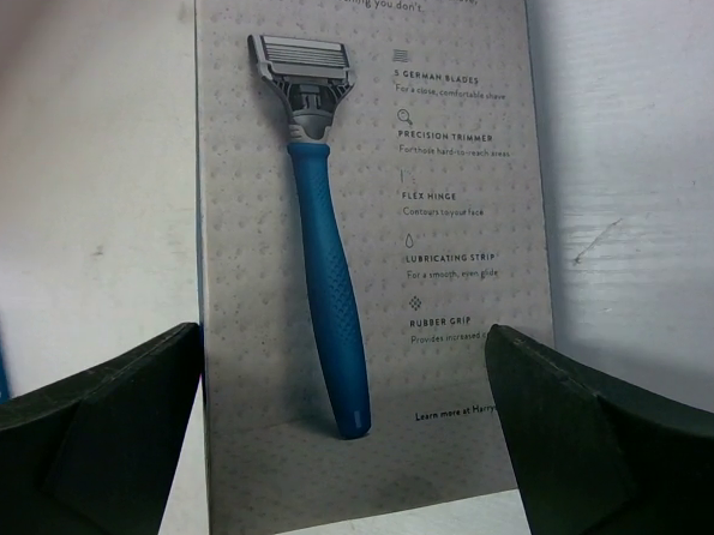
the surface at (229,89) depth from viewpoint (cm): 13.3
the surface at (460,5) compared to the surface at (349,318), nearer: surface at (349,318)
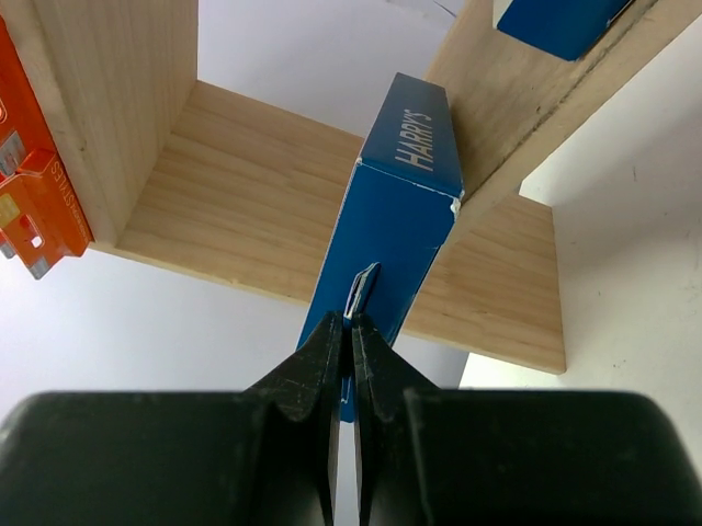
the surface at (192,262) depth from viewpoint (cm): 34.2
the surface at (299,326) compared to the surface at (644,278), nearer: surface at (644,278)
